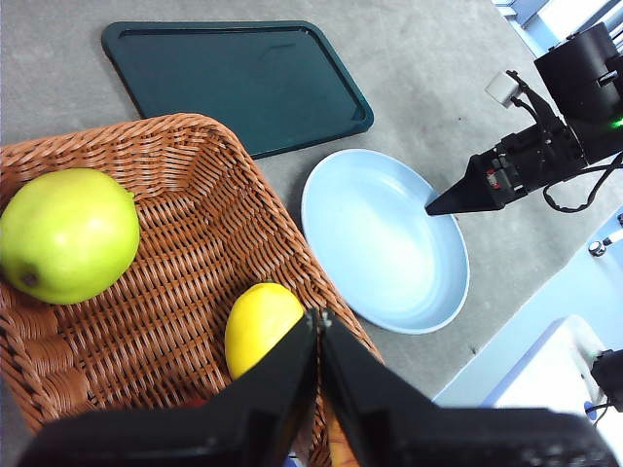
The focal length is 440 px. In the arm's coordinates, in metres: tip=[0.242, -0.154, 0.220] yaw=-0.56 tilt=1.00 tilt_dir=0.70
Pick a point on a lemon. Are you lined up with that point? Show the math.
Lemon: at (261, 323)
Spot straight below the gripper: (177, 432)
Gap right in the image ≈ 0.030 m
Gap up in the image ≈ 0.057 m
Image right, in the arm's axes = (cos(yaw), sin(yaw)) = (cos(-0.56), sin(-0.56)) = (0.847, -0.531)
Image up, in the arm's axes = (-sin(yaw), cos(yaw)) = (0.531, 0.847)
Move = gap right * image right + gap up * image up = 0.030 * (0.847, -0.531) + 0.057 * (0.531, 0.847) = (0.056, 0.032) m
Goal = tip + move = (0.242, -0.154) + (0.056, 0.032) = (0.298, -0.122) m
Distance to move = sqrt(0.056^2 + 0.032^2) = 0.064 m
Lined up (within 0.02 m)? 0.064 >= 0.02, so no
